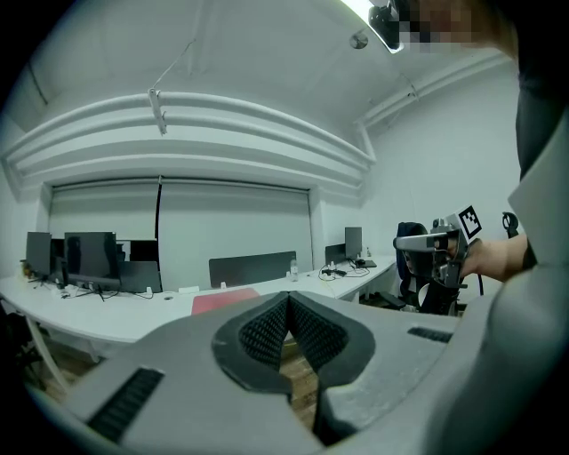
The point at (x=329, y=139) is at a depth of 114 centimetres.
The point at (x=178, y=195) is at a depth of 111 centimetres.
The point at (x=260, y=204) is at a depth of 154 centimetres.
